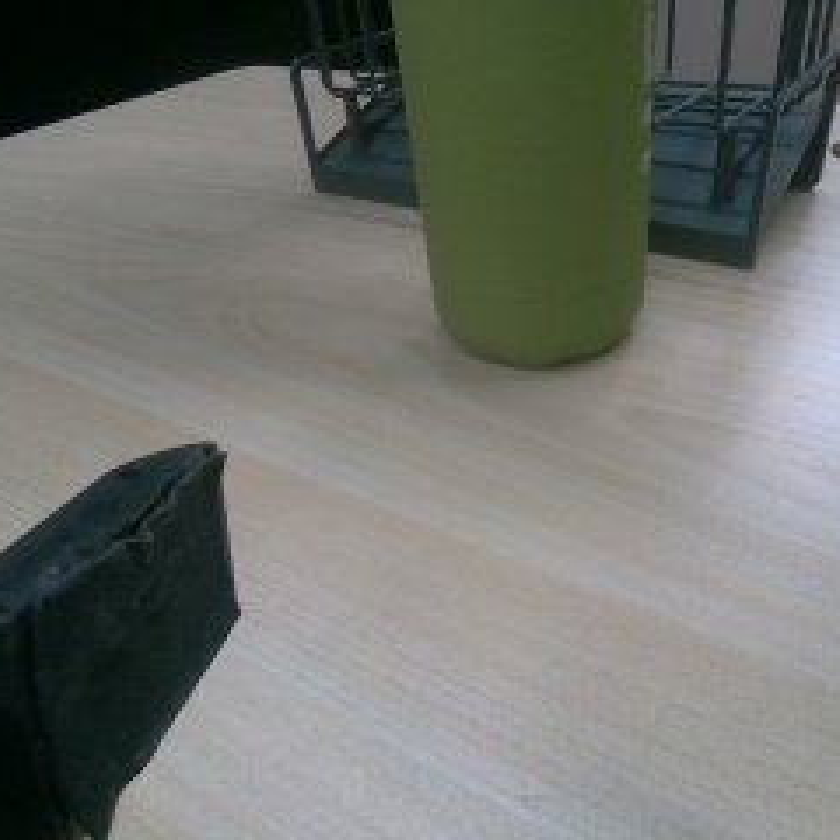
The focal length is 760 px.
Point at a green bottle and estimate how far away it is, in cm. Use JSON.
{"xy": [523, 68], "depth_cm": 19.3}
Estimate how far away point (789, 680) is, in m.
0.147
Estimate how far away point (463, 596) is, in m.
0.169
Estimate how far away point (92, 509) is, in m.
0.071
